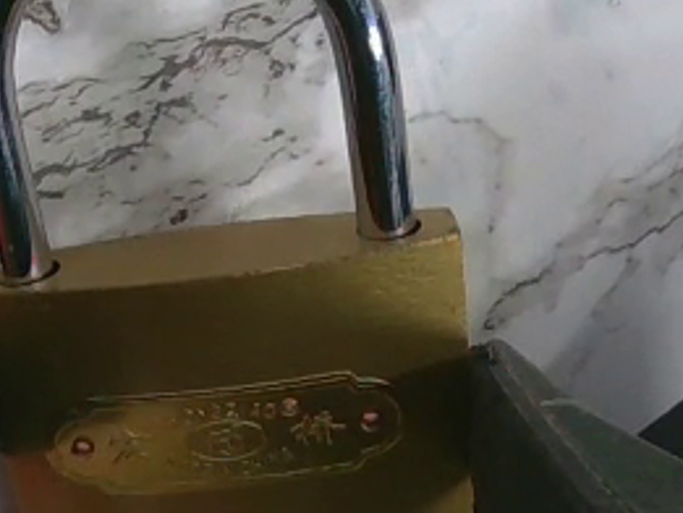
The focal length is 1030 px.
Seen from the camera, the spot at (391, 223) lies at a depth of thirteen centimetres.
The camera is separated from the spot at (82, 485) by fourteen centimetres.
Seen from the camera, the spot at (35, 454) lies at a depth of fourteen centimetres.
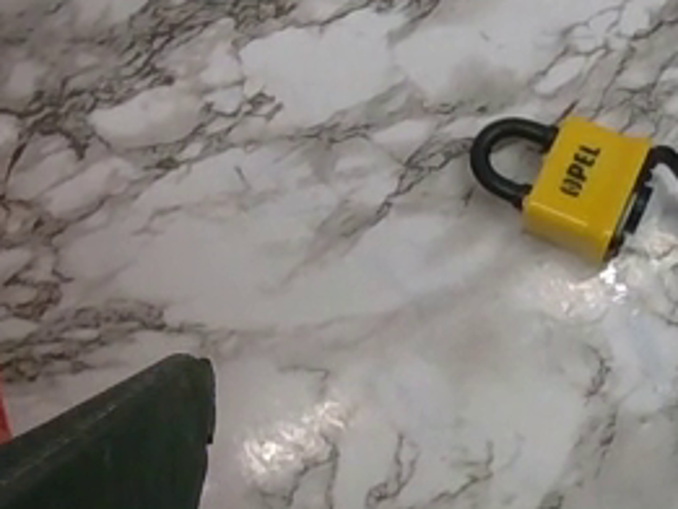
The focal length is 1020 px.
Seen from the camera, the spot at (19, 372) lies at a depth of thirty-eight centimetres.
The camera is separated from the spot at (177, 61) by forty-one centimetres.
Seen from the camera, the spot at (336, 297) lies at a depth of thirty-eight centimetres.
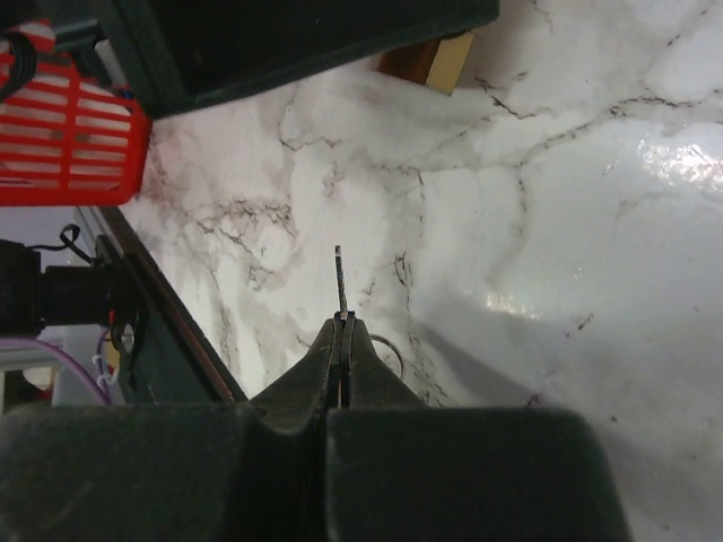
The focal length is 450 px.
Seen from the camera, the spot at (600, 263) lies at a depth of twelve centimetres.
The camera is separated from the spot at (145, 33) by eight centimetres.
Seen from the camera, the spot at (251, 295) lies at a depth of twenty-six centimetres.
